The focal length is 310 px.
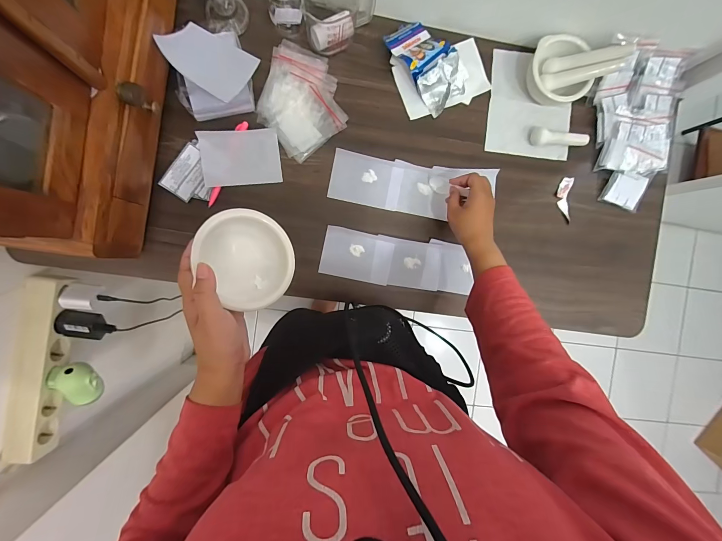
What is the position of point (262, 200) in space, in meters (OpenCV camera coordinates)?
(-0.150, -0.107, 0.478)

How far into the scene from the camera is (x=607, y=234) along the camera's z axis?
1.728ft

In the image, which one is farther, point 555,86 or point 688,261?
point 688,261

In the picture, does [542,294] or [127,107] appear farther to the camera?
[542,294]

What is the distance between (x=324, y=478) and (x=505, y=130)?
53.7cm

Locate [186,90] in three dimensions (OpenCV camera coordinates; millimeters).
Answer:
(-247, -255, 445)

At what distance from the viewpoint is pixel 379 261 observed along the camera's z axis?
50.0cm

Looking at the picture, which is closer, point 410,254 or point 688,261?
point 410,254

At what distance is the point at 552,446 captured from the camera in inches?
10.22

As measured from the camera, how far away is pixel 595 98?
1.672ft

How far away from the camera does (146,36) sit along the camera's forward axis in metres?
0.37

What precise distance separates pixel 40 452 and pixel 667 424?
216.3 centimetres

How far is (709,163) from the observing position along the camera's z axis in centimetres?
122.7

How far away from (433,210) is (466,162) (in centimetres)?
9.2

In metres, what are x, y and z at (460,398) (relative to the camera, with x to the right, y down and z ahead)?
(0.129, 0.167, 0.409)

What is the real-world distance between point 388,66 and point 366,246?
28.4 cm

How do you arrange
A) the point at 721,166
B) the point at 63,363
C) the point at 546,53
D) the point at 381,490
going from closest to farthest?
the point at 381,490, the point at 546,53, the point at 63,363, the point at 721,166

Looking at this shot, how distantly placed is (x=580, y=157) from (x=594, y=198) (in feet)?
0.24

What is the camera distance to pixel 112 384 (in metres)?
0.73

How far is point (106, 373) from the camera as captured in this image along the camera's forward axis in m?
0.71

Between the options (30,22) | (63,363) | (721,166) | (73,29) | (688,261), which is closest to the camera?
(30,22)

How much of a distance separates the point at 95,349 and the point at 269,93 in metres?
0.65

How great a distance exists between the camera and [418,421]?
0.914 ft
